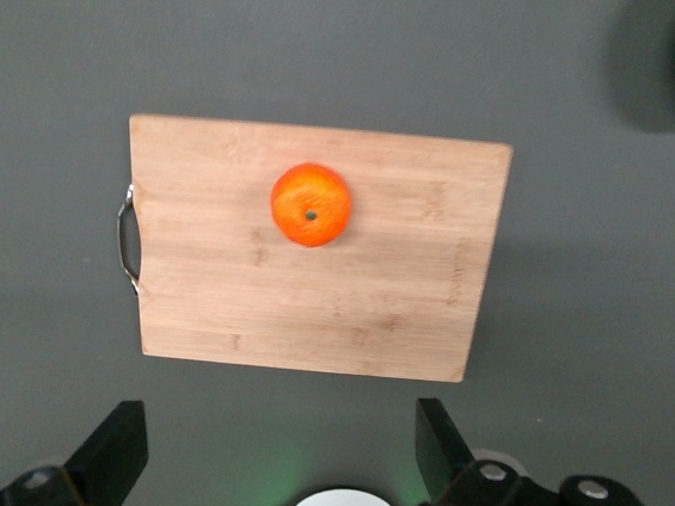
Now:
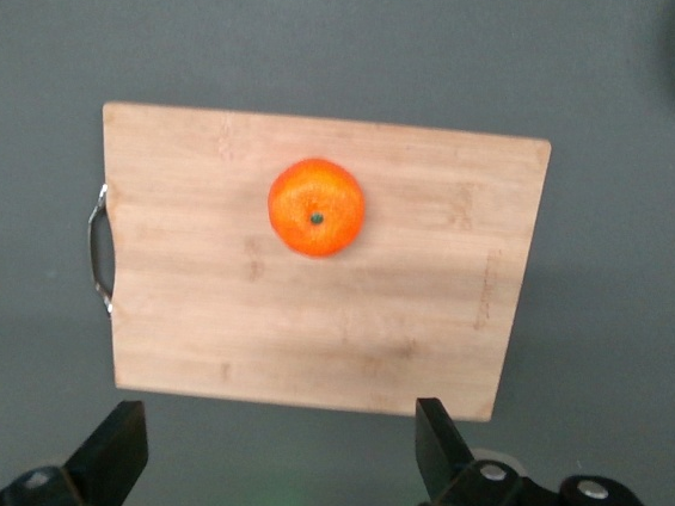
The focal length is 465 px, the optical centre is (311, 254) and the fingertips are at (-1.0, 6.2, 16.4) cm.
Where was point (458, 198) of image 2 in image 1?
[432, 194]
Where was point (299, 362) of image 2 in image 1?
[298, 333]
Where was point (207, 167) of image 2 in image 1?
[218, 170]
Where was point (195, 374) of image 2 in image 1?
[210, 343]
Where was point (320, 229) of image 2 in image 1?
[314, 224]
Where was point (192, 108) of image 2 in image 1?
[205, 119]
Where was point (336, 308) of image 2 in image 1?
[329, 288]
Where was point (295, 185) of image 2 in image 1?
[293, 188]
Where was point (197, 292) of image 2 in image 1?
[211, 275]
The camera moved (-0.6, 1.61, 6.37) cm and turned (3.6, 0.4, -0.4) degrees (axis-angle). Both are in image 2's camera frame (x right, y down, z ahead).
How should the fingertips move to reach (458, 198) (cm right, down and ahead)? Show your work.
Match in image 1: (432, 194)
Lens distortion: small
With the camera's turn undone = (432, 194) rotated by (-3.6, -0.4, 0.4) degrees = (428, 224)
Disparity in x = 428 - 458 = -30 px
Pixels from centre = 428 - 311 = 117 px
Depth = (focal length · move right - pixels from centre · move ahead) / disparity = (465 · (-0.6) - 117 · 6.37) / (-30) = (-279 - 745.29) / (-30) = -1024.29 / (-30) = 34.1 cm
Right of the camera = (x - centre x) · depth / focal length = (458 - 311) · 34.1 / 465 = 10.8 cm
Down from the camera = (y - centre y) · depth / focal length = (198 - 254) · 34.1 / 465 = -4.1 cm
From the fingertips = (right, down, depth) - fingertips = (10.8, -4.1, 34.1) - (-1.0, 6.2, 16.4) = (11.8, -10.3, 17.7) cm
Would closing now pinch that exact spot? no
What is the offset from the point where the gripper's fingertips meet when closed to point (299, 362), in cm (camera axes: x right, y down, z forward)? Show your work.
Match in image 1: (298, 333)
Lens distortion: small
With the camera's turn undone = (298, 333) rotated by (-3.6, -0.4, 0.4) degrees = (294, 363)
Disparity in x = 294 - 299 = -5 px, too small to triangulate
Estimated depth ≈ 39.1 cm
Right of the camera = (x - centre x) · depth / focal length = (299 - 311) · 39.1 / 465 = -1.0 cm
Down from the camera = (y - centre y) · depth / focal length = (362 - 254) · 39.1 / 465 = 9.1 cm
From the fingertips = (right, down, depth) - fingertips = (-1.0, 9.1, 39.1) - (-1.0, 6.2, 16.4) = (0.0, 2.9, 22.7) cm
Would closing now pinch that exact spot? no
